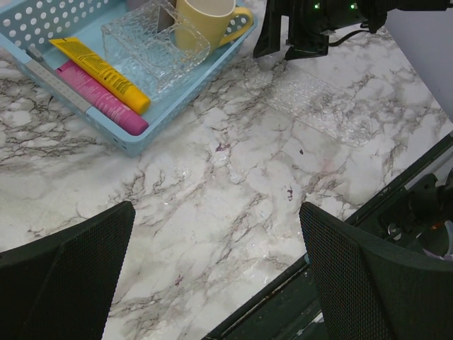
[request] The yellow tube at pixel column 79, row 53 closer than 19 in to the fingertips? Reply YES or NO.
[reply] YES
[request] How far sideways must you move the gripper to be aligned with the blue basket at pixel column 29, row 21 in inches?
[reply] left: 9.3 in
